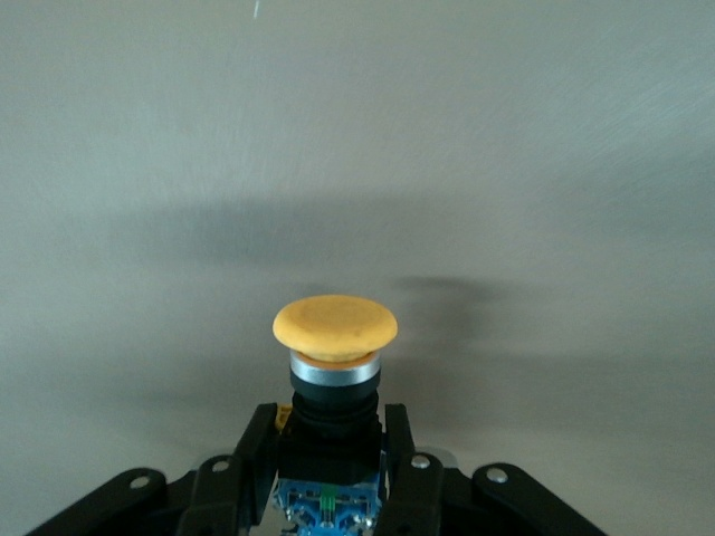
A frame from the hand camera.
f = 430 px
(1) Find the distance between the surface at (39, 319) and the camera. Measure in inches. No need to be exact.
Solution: 10 inches
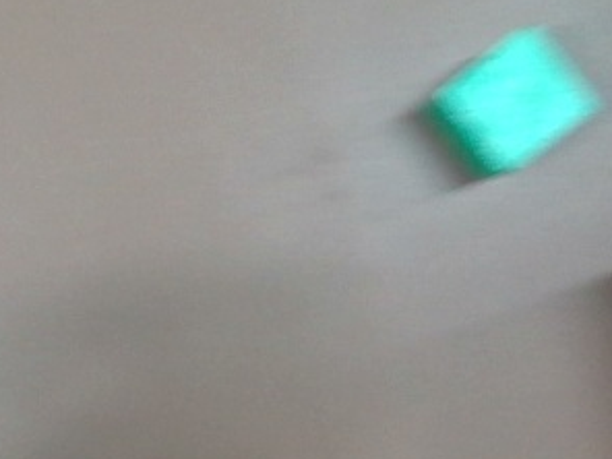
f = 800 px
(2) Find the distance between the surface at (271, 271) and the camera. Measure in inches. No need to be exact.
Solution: 17 inches
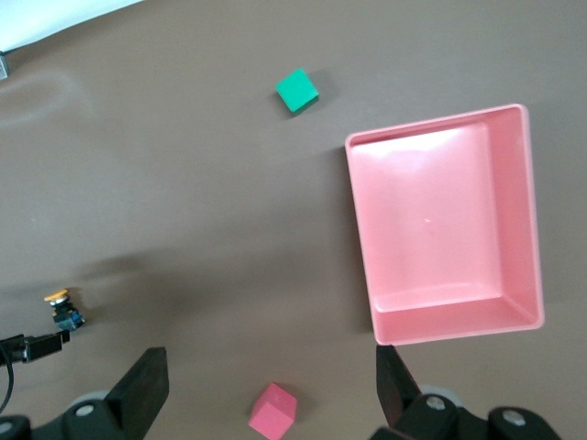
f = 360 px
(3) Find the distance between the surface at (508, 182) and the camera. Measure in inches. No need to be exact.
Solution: 21 inches
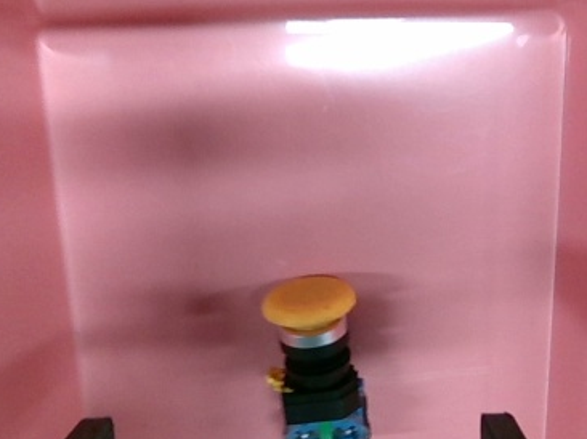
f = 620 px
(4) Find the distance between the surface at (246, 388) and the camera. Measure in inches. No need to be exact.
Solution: 12 inches
